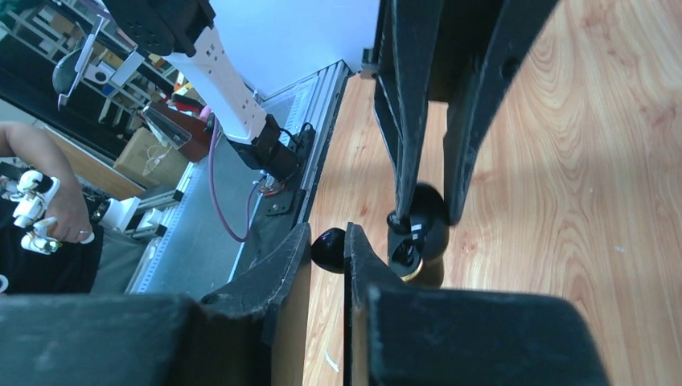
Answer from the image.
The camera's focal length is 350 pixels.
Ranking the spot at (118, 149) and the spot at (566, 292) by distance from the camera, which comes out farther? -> spot at (118, 149)
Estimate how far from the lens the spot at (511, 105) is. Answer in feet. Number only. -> 1.5
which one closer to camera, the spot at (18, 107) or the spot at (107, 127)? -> spot at (18, 107)
